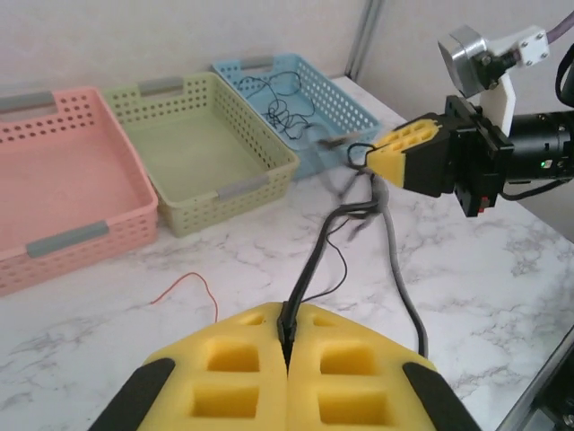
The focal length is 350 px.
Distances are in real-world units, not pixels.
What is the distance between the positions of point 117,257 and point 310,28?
645 mm

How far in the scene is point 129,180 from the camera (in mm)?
540

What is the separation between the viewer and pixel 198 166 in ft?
1.974

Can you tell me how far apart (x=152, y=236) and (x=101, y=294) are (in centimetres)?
9.5

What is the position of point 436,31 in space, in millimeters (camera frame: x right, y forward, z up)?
(334, 766, 404)

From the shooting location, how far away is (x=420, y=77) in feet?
2.743

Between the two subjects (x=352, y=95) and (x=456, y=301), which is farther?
(x=352, y=95)

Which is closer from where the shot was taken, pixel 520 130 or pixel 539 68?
pixel 520 130

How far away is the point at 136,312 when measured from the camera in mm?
421

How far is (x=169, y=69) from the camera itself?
2.143 ft

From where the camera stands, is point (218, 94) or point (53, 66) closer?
point (53, 66)

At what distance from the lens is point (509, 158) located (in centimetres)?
25.3

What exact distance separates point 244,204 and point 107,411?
0.480m

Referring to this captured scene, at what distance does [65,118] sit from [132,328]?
37.3 centimetres

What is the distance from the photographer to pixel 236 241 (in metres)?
0.516

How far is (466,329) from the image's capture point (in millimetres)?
480

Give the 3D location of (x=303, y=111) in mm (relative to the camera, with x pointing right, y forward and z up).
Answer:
(40, 766, 225)
